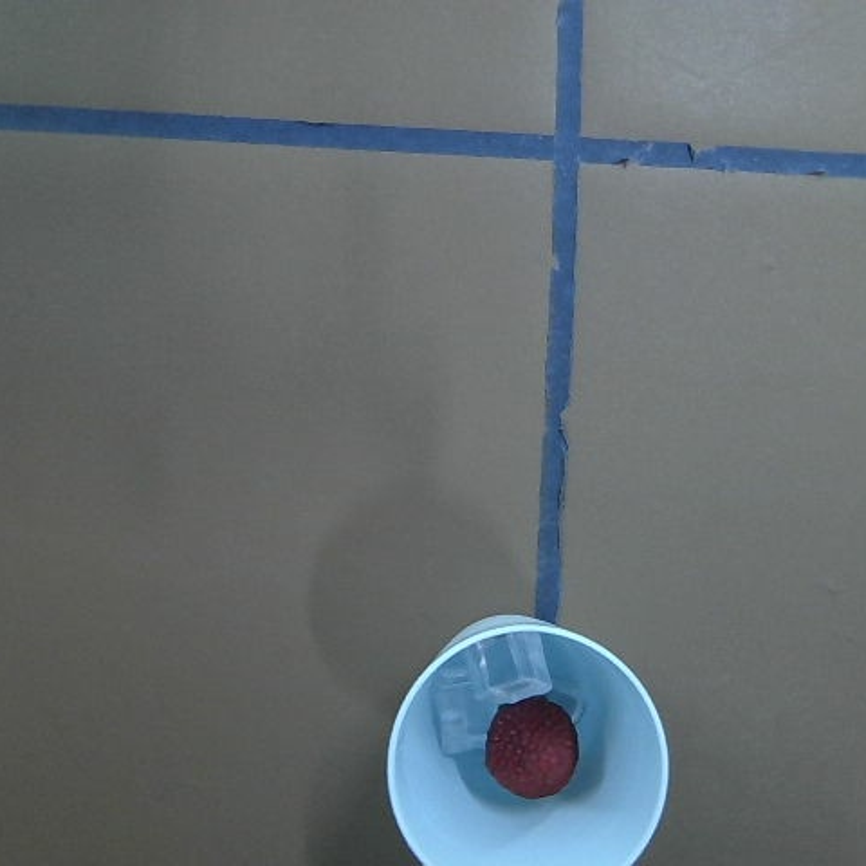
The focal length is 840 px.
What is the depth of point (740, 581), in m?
0.32
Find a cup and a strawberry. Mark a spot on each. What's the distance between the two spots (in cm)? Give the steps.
Cup: pixel (599, 829), depth: about 25.5 cm
Strawberry: pixel (531, 740), depth: about 28.8 cm
Difference across the image: about 2.4 cm
Depth difference = 28.8 - 25.5 = 3.3 cm
Total distance = sqrt(difference across the image^2 + depth difference^2) = sqrt(2.4^2 + 3.3^2) = 4.1 cm
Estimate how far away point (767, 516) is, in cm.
32.0
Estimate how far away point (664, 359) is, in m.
0.32
